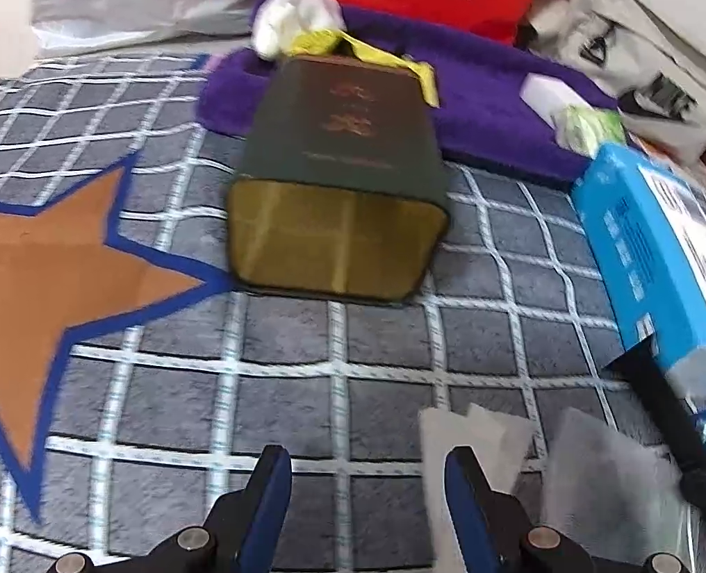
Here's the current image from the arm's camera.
Going straight from the surface at (123, 192) to the surface at (74, 58) covers 23.4 cm.
The distance from the surface at (29, 539) to the surface at (629, 462) is 25.6 cm.
A straight line from the surface at (492, 466) to the surface at (180, 490) would be 11.5 cm long.
Measured from the camera, the farther of the surface at (123, 192) and the surface at (29, 539) is the surface at (123, 192).
In this image, the depth of the surface at (629, 462) is roughly 15.8 cm.
From the lens, the surface at (51, 249) is about 17.4 cm away.
